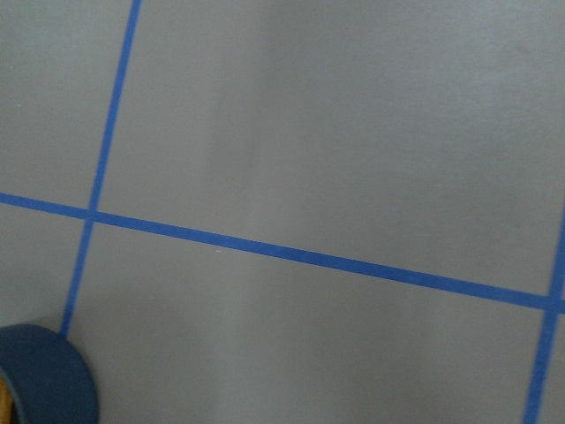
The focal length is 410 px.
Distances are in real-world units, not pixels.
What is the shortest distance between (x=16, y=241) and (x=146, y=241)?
0.148 metres

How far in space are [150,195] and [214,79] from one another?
4.81 inches

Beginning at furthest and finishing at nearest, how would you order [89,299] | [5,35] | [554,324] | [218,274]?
[5,35] → [89,299] → [218,274] → [554,324]

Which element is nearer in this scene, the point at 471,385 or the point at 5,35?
the point at 471,385

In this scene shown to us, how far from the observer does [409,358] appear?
0.313 m

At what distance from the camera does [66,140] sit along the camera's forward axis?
0.404 metres

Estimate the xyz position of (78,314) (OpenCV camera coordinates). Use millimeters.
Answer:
(-193, 98, 385)

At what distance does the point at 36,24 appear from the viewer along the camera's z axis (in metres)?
0.425

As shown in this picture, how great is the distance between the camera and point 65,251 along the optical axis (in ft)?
1.292

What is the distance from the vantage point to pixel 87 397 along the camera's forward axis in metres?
0.355

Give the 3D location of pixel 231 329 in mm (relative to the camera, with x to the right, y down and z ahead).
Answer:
(-44, 102, 348)

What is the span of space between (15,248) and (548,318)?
476 millimetres

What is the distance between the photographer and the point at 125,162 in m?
0.386

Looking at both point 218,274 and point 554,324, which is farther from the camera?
point 218,274

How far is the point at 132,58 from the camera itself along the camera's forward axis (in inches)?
15.48

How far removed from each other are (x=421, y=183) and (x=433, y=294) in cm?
8.7

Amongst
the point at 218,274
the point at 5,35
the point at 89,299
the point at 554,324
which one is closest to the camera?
the point at 554,324

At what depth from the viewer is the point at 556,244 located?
0.968 feet

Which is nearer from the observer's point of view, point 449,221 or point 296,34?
point 449,221

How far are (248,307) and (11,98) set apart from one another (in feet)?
1.096

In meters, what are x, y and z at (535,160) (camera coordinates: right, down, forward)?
(0.188, -0.037, 0.303)

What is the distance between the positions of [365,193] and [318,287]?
0.085 m

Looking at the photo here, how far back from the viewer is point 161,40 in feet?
1.270
